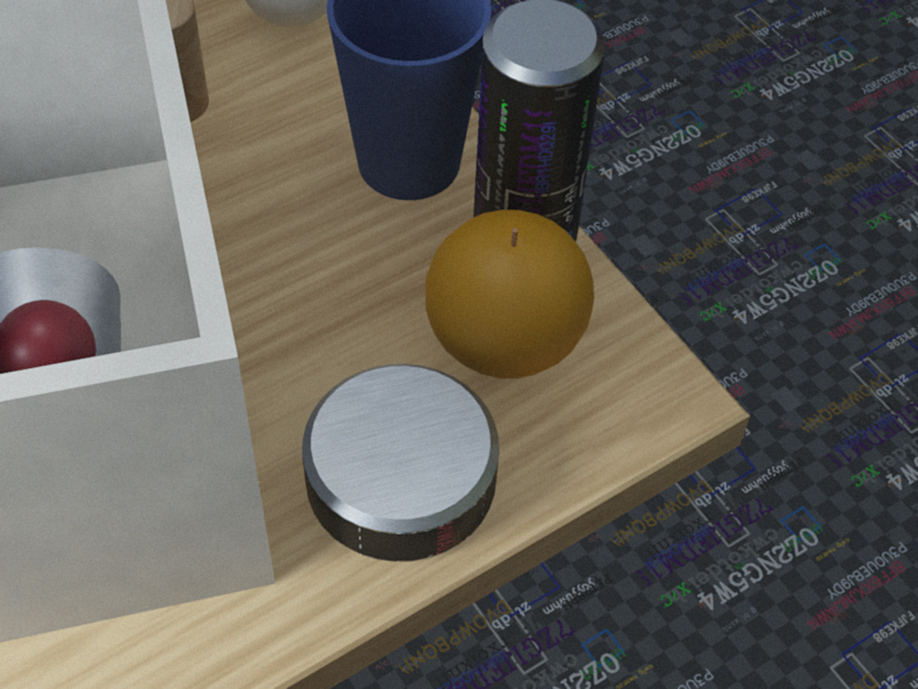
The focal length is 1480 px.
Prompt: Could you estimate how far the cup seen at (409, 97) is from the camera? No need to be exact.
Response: 685 mm

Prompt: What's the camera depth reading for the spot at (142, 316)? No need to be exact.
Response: 708 mm

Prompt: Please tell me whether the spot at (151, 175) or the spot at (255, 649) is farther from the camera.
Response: The spot at (151, 175)

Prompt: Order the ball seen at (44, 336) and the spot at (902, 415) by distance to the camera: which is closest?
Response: The ball seen at (44, 336)

